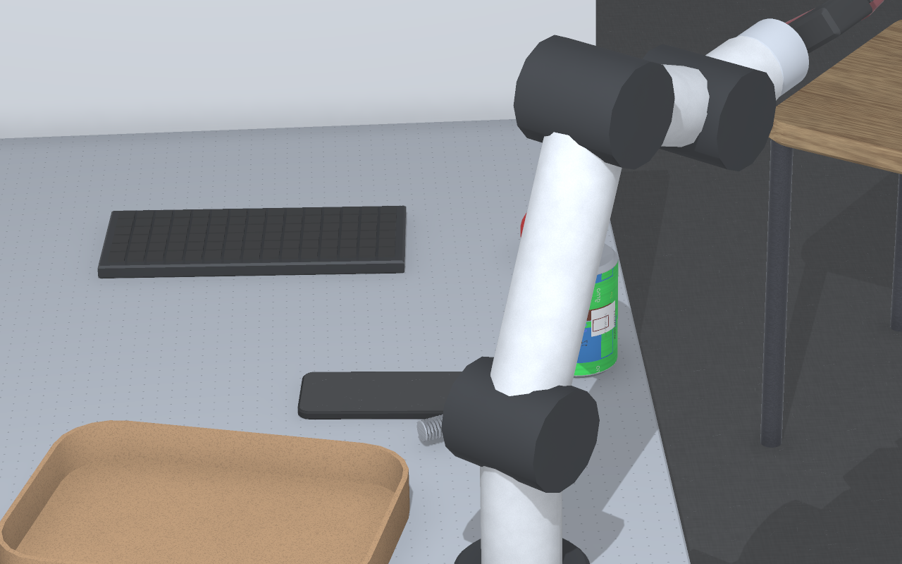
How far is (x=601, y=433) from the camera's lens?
2.479m

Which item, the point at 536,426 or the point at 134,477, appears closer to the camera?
the point at 536,426

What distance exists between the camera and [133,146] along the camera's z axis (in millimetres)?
3053

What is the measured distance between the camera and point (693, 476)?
11.804 feet

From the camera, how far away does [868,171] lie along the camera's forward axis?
441.9cm

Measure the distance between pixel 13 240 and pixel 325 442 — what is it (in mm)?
594

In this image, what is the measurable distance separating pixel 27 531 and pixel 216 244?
0.527m

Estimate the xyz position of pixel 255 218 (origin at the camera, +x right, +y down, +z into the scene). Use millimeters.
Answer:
(-198, -64, 2847)

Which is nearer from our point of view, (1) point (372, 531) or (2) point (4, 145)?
(1) point (372, 531)

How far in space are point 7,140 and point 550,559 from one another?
1.105 metres

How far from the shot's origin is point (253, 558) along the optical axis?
2.301 m

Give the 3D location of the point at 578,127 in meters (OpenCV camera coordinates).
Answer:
(0.094, -0.114, 2.089)

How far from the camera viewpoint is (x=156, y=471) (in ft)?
7.966

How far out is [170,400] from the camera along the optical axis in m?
2.548

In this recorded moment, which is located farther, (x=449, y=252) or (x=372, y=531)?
(x=449, y=252)

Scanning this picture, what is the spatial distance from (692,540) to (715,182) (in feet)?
3.443

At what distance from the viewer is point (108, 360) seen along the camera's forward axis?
261.7 cm

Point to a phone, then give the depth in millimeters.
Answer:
(374, 395), 2531 millimeters
